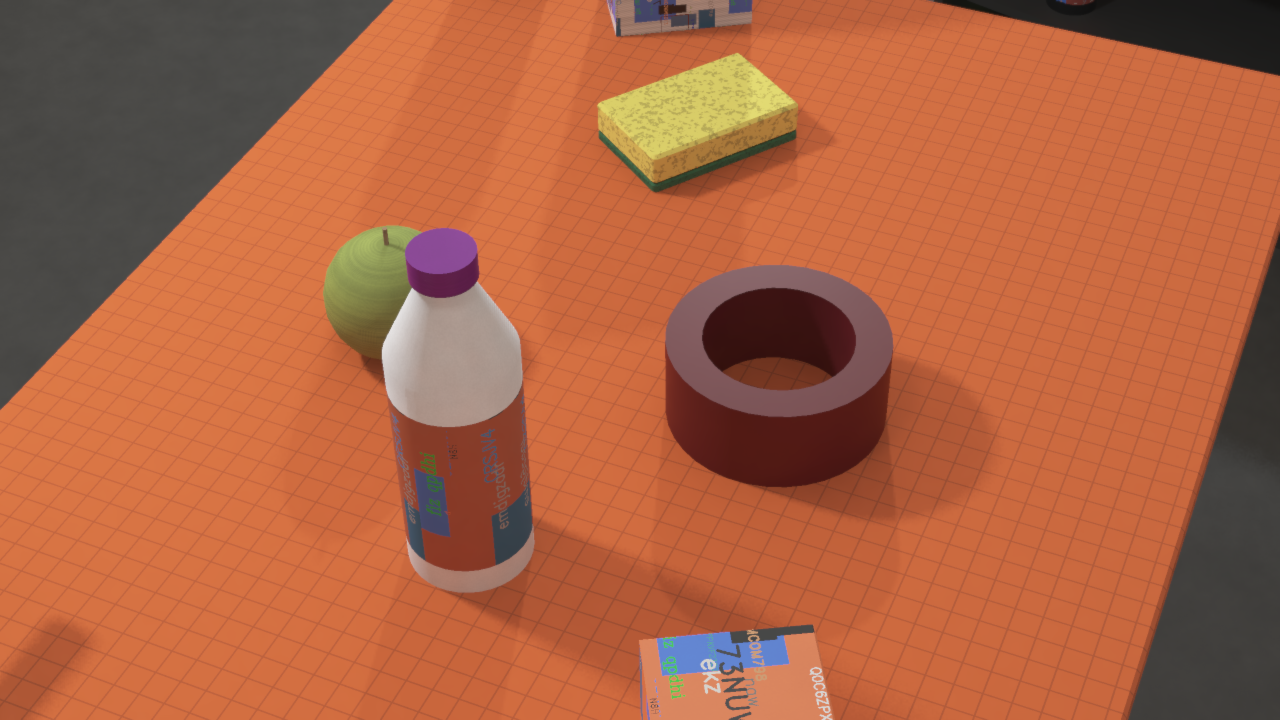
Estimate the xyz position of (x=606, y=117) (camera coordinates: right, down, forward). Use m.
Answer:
(-0.020, -0.142, 1.161)

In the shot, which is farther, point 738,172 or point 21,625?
point 738,172

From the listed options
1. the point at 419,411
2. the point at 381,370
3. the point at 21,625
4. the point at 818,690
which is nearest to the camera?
the point at 818,690

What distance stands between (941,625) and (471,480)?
0.737 ft

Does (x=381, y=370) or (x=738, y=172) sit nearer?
(x=381, y=370)

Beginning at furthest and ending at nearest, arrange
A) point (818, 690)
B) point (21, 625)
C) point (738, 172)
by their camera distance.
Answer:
point (738, 172)
point (21, 625)
point (818, 690)

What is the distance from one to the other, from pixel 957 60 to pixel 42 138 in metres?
1.608

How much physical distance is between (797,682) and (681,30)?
26.14 inches

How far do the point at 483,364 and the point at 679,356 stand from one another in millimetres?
157

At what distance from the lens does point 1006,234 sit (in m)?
1.112

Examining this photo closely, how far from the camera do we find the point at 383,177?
1158 mm

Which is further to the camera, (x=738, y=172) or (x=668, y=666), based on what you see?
(x=738, y=172)

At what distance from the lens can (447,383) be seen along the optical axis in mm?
836

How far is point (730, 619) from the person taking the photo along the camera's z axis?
0.909 metres

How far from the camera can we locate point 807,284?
39.70 inches

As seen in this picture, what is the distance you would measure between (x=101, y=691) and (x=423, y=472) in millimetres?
175

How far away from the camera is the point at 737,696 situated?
684 mm

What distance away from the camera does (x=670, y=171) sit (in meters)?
1.139

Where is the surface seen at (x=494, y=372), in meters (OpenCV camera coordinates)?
(-0.062, 0.005, 0.842)

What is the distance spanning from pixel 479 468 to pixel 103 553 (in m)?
0.204

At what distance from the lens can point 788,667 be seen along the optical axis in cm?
69.3

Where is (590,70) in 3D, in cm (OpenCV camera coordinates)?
(-3.1, -18.0, 123.6)

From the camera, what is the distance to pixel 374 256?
100.3 centimetres
